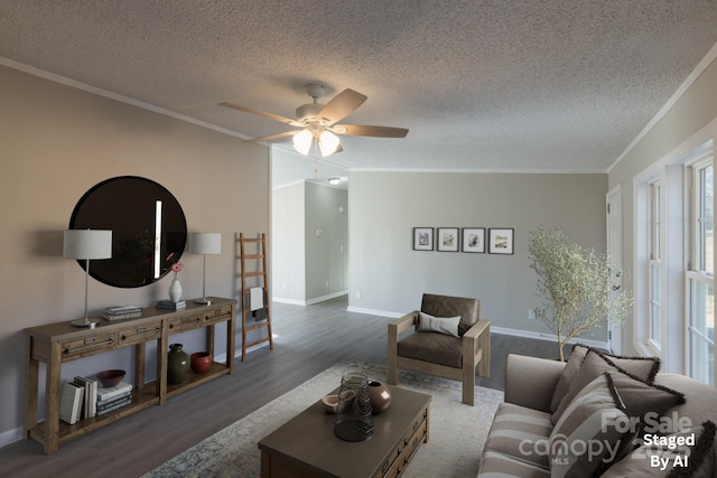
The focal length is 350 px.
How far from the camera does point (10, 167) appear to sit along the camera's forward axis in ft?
8.20

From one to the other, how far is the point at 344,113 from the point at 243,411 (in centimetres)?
254

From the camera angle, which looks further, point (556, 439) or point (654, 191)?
point (654, 191)

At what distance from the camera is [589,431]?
4.63 ft

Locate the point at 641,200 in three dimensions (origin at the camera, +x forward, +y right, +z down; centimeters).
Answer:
(330, 264, -36)

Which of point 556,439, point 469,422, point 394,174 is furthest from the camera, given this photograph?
point 394,174

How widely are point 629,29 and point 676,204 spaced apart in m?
1.38

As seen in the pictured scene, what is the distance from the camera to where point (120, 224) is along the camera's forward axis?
3115 mm

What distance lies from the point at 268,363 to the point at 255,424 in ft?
4.44

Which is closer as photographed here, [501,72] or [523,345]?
[501,72]

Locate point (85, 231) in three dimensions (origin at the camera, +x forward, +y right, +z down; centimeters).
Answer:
(257, -198, -6)

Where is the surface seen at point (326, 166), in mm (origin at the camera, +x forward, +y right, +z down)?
(6371, -574, -1310)

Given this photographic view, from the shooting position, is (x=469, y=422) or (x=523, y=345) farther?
(x=523, y=345)

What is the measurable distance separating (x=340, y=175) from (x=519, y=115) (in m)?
4.60

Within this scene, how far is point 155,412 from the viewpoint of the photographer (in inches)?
116

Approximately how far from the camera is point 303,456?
5.78 feet

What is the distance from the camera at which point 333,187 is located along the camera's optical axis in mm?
8523

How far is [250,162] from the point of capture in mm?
4438

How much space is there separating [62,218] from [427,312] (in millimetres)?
3472

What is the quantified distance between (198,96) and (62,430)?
270 cm

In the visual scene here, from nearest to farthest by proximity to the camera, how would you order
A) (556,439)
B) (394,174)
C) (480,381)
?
(556,439), (480,381), (394,174)

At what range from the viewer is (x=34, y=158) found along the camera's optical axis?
262 cm

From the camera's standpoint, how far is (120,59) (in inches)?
92.4
